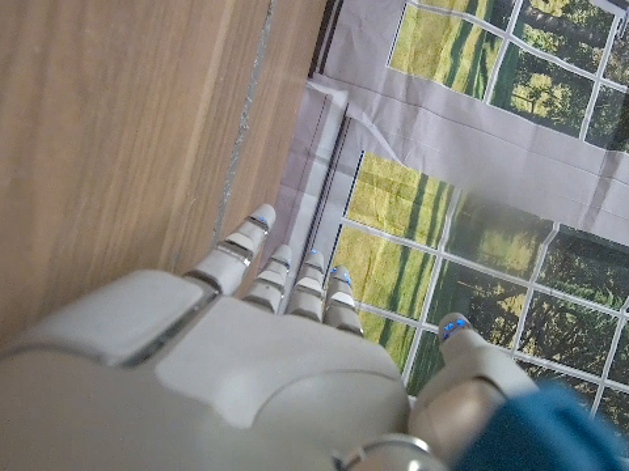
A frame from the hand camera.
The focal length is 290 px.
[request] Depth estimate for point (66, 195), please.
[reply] ~0.128 m
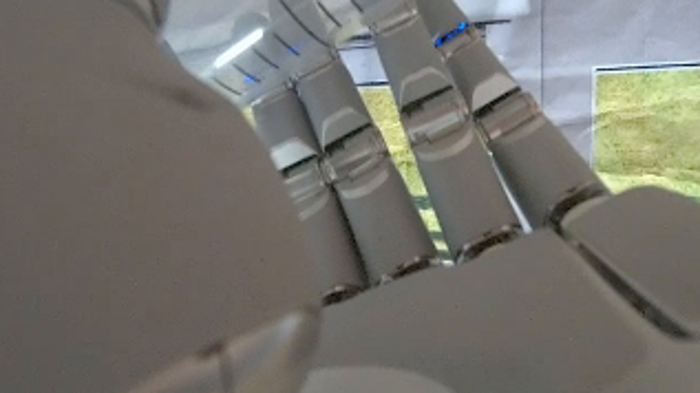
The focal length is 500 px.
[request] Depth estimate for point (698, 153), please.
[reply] ~0.386 m
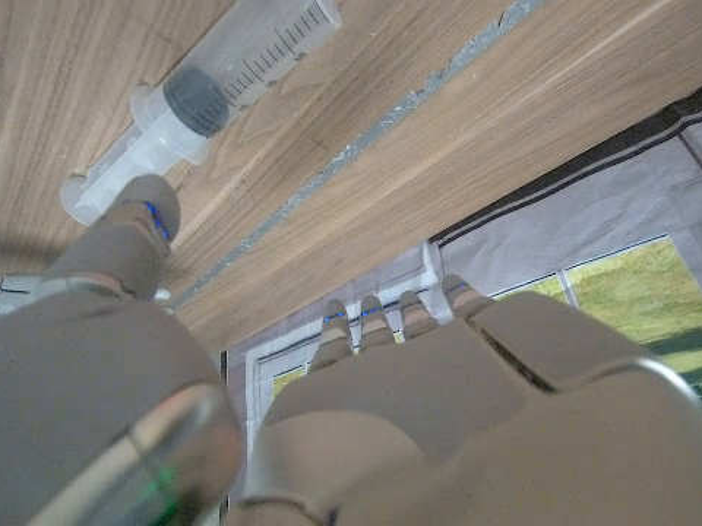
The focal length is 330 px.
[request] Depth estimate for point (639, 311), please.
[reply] ~0.359 m
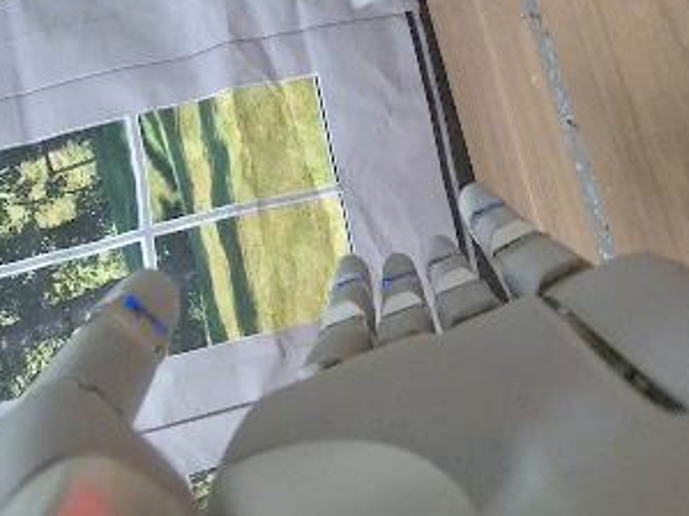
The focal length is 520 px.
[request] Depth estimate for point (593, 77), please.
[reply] ~0.223 m
